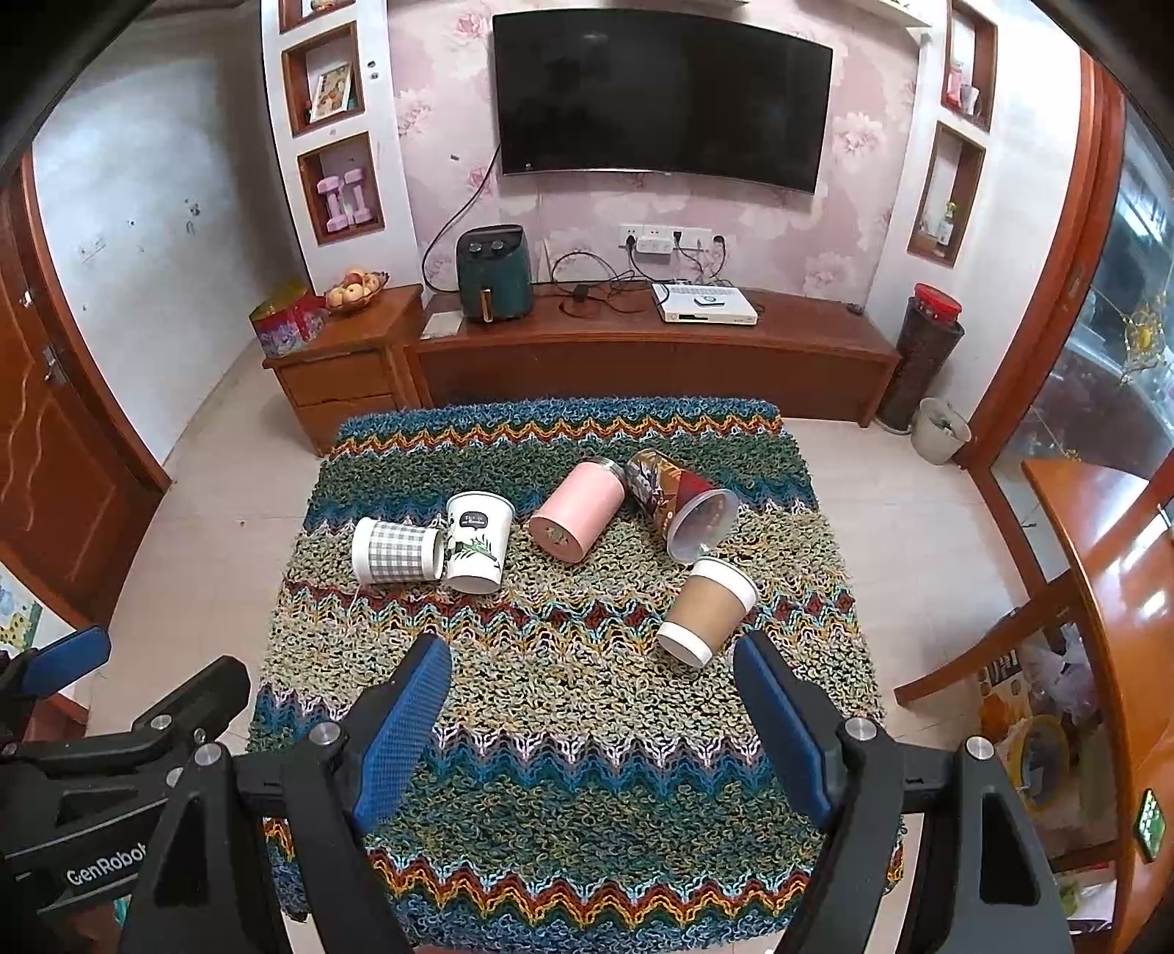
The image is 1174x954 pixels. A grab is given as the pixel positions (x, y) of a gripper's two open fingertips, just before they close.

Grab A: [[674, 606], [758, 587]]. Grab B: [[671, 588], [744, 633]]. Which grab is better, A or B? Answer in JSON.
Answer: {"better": "B", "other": "slips"}

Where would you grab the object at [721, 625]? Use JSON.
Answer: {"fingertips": [[666, 594], [741, 640]]}

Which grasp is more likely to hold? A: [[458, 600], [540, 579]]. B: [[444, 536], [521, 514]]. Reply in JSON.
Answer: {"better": "B", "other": "slips"}

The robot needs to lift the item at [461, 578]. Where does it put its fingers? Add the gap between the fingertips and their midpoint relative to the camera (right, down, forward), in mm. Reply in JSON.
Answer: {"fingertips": [[441, 547], [517, 545]], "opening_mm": 80, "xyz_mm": [-116, 28, 444]}

